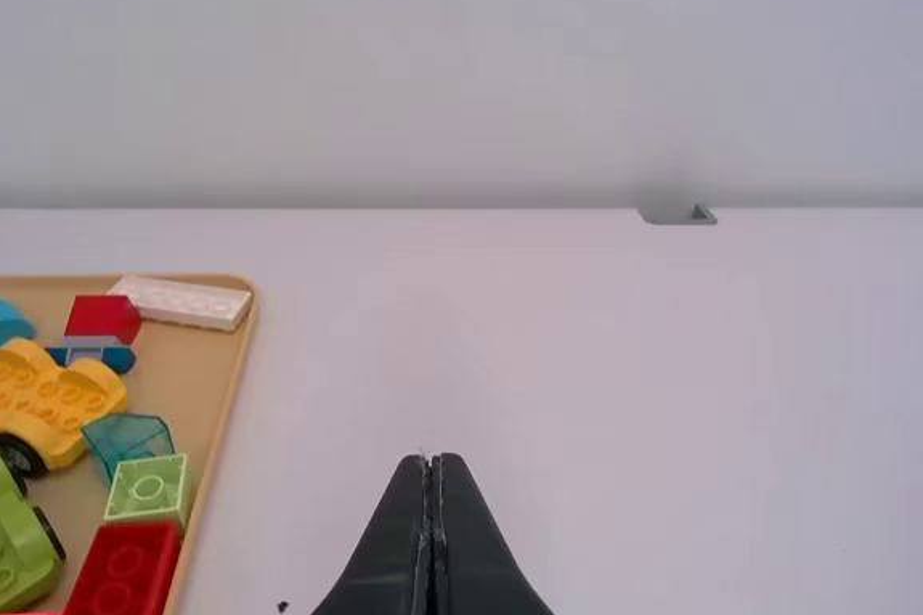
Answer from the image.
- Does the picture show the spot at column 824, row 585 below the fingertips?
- Yes.
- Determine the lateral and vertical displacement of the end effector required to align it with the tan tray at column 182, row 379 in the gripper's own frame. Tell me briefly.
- Move 14.5 centimeters to the left and 15.5 centimeters down.
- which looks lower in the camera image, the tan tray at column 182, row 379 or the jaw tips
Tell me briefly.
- The jaw tips are lower in the camera image.
